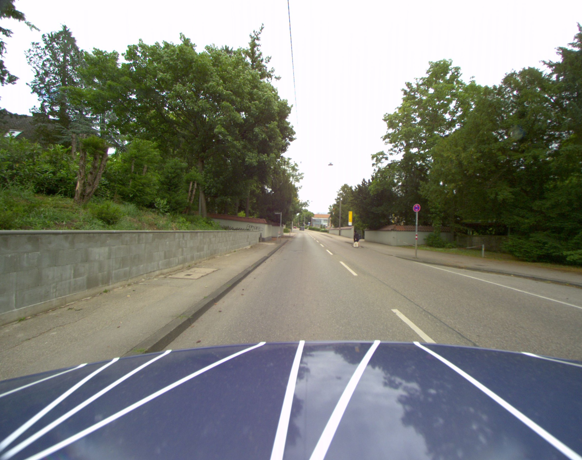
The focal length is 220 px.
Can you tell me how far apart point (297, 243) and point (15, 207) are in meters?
19.2

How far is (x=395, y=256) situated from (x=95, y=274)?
44.8ft

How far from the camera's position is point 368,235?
2825 cm

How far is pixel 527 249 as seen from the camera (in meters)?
10.4

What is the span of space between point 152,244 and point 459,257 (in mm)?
15417

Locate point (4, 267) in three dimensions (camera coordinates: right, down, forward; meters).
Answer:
(-3.74, 0.49, 3.13)

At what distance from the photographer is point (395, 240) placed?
808 inches

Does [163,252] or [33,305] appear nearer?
[33,305]

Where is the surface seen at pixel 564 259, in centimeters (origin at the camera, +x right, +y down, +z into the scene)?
(1249, 133, 947)

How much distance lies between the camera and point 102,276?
15.0 ft

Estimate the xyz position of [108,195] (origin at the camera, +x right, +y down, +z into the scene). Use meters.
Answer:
(-7.75, -1.49, 9.93)

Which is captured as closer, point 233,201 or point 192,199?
point 192,199

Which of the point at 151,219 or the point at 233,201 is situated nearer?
the point at 151,219

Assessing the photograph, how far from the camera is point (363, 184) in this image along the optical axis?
83.5 feet

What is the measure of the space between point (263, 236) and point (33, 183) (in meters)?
16.6

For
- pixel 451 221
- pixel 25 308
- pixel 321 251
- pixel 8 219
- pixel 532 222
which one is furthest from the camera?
pixel 451 221

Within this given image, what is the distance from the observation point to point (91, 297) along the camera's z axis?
171 inches

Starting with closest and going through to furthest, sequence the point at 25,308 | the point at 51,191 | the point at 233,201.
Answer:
the point at 25,308 → the point at 51,191 → the point at 233,201

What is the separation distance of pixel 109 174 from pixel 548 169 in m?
18.7

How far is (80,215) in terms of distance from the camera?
6.16 metres

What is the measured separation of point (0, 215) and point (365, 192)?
25.0 metres

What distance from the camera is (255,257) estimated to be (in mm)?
11659

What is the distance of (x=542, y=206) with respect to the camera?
386 inches
